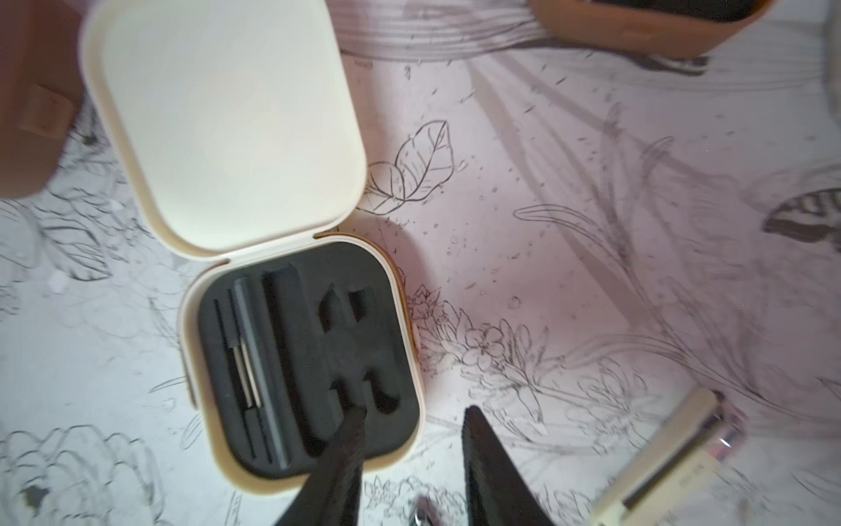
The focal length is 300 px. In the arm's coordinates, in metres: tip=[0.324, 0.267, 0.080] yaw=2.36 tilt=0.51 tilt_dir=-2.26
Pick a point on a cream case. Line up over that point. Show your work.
Cream case: pixel (217, 84)
Spot straight below the gripper: (420, 374)
Error right in the image ≈ -0.091 m
Error up in the image ≈ 0.122 m
Image right, in the arm's axes = (cos(yaw), sin(yaw)) = (cos(2.36), sin(2.36)) = (-0.710, 0.704)
Image up, in the arm's axes = (-sin(yaw), cos(yaw)) = (-0.704, -0.710)
Move = error right × image right + error up × image up = -0.091 × (-0.710, 0.704) + 0.122 × (-0.704, -0.710) = (-0.021, -0.151) m
Goal = tip + move = (0.324, 0.267) + (-0.021, -0.151) = (0.303, 0.116) m
Length of the move = √((-0.021)² + (-0.151)²) = 0.152 m
Lined up before moving (within 0.02 m)? 0.152 ≥ 0.02, so no
